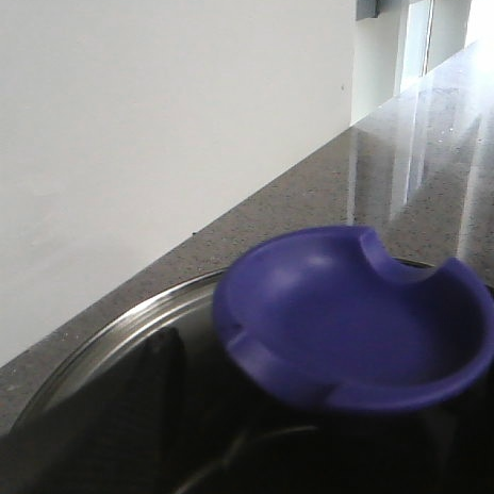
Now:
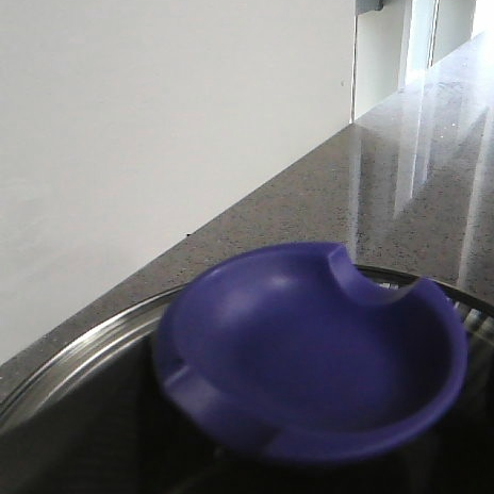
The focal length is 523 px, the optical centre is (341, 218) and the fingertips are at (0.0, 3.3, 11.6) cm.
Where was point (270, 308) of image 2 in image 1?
[311, 283]
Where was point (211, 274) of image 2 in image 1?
[254, 253]
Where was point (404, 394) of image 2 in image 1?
[440, 359]
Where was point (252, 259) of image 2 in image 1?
[290, 240]
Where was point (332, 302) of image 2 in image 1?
[366, 280]
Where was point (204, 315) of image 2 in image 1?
[253, 289]
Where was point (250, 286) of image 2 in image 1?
[290, 265]
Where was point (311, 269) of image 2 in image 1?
[344, 251]
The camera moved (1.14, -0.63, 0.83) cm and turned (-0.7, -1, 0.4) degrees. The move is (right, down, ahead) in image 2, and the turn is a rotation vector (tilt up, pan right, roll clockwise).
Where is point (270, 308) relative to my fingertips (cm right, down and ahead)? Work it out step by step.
Same point in image 1: (311, 283)
Lens distortion: small
With the camera's turn undone = (311, 283) rotated by (0.7, 1, -0.4) degrees = (321, 277)
Shift in x = 321 - 270 = 51 px
Pixels from centre = 321 - 341 = -20 px
Depth = (focal length × move right - pixels from centre × move ahead) / shift = (523 × 1.14 - (-20) × 0.83) / 51 = (596.22 - (-16.6)) / 51 = 612.82 / 51 = 12.0 cm
Right of the camera = (x - centre x) × depth / focal length = (270 - 341) × 12.0 / 523 = -1.6 cm
Down from the camera = (y - centre y) × depth / focal length = (308 - 218) × 12.0 / 523 = 2.1 cm
Offset = (right, down, depth) - fingertips = (-1.6, 2.1, 12.0) - (0.0, 3.3, 11.6) = (-1.6, -1.2, 0.4) cm
If I closed now, would that point be between the fingertips? maybe
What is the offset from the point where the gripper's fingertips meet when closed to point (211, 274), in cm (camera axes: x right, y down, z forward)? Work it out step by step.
Same point in image 1: (254, 253)
Lens distortion: small
With the camera's turn undone = (254, 253) rotated by (0.7, 1, -0.4) degrees = (264, 247)
Shift in x = 264 - 211 = 53 px
Pixels from centre = 264 - 341 = -77 px
Depth = (focal length × move right - pixels from centre × move ahead) / shift = (523 × 1.14 - (-77) × 0.83) / 53 = (596.22 - (-63.91)) / 53 = 660.13 / 53 = 12.5 cm
Right of the camera = (x - centre x) × depth / focal length = (211 - 341) × 12.5 / 523 = -3.1 cm
Down from the camera = (y - centre y) × depth / focal length = (274 - 218) × 12.5 / 523 = 1.3 cm
Offset = (right, down, depth) - fingertips = (-3.1, 1.3, 12.5) - (0.0, 3.3, 11.6) = (-3.1, -2.0, 0.9) cm
If I closed now, would that point be between the fingertips? no
